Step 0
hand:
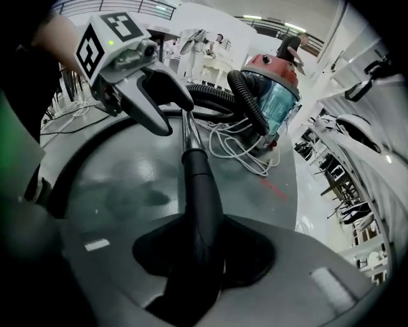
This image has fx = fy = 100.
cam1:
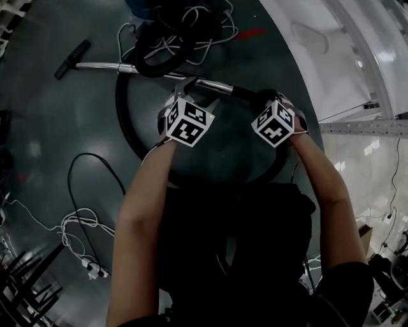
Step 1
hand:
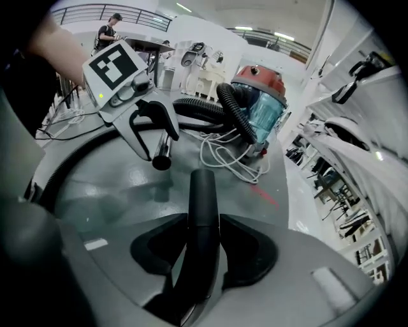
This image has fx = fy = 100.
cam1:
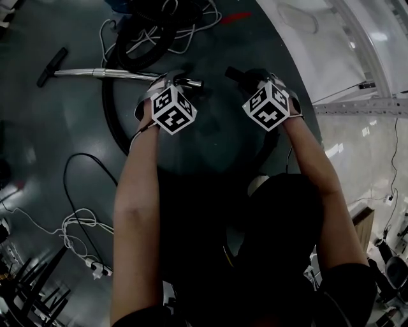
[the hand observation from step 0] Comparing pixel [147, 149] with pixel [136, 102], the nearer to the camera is pixel [136, 102].
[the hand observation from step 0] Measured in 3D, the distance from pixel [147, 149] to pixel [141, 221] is 217 mm.
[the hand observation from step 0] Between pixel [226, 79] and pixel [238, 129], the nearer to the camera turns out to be pixel [238, 129].
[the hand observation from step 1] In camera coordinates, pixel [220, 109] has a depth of 233 mm.
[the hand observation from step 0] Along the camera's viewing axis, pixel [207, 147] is 366 mm out.
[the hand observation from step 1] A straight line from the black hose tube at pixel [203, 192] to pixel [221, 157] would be 329 mm long.
